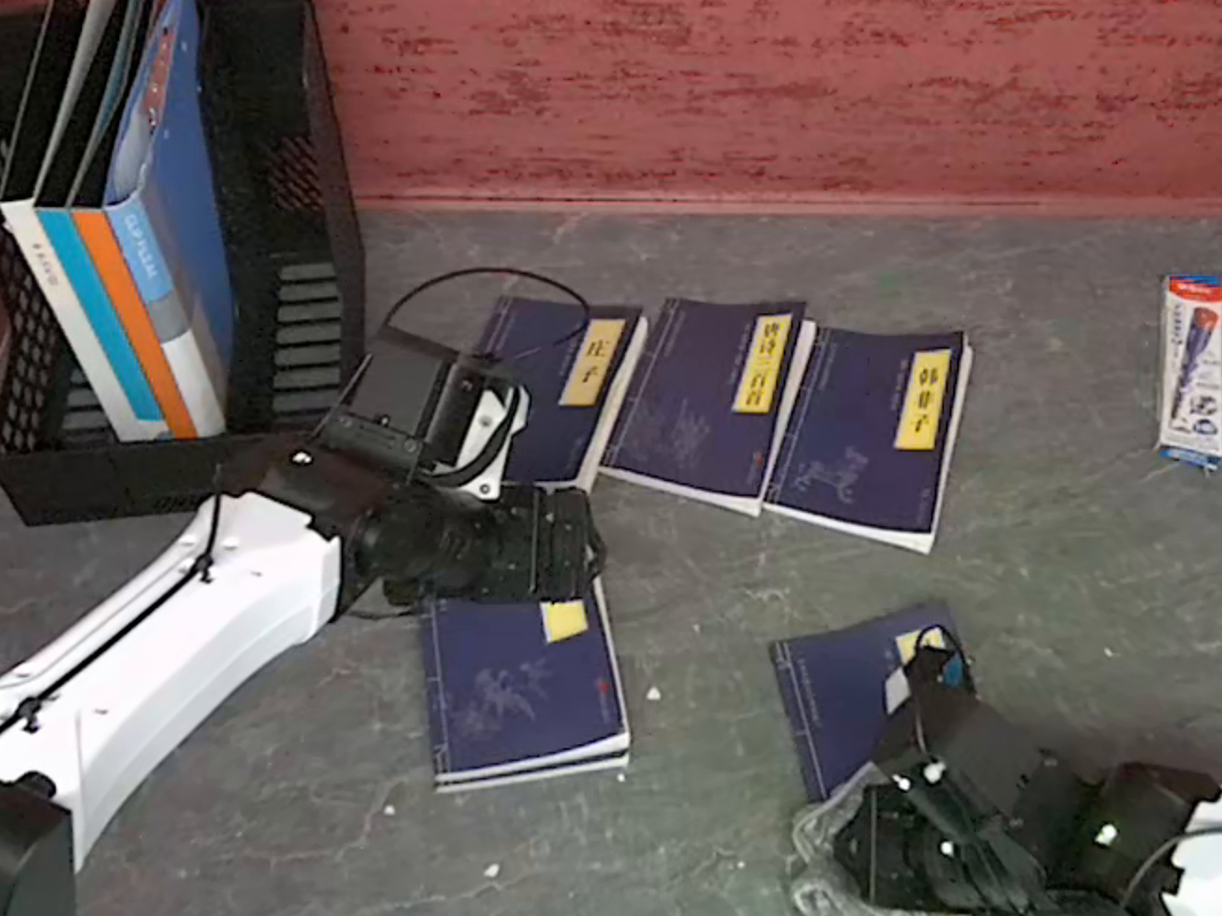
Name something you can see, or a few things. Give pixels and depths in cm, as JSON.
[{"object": "blue orange upright folder", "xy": [159, 237], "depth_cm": 83.6}, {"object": "white blue pen box", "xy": [1191, 413], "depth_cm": 108.0}, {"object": "black mesh file basket", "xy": [150, 180], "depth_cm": 80.7}, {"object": "white teal upright book", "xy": [49, 235], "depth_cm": 81.6}]
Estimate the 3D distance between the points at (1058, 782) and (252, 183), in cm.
77.0
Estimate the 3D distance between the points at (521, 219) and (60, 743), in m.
0.821
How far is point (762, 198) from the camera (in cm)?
126.5
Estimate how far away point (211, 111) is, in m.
0.965
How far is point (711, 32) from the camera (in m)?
1.111
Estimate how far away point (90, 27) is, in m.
0.912
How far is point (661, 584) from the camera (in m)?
0.997
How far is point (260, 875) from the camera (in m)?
0.864
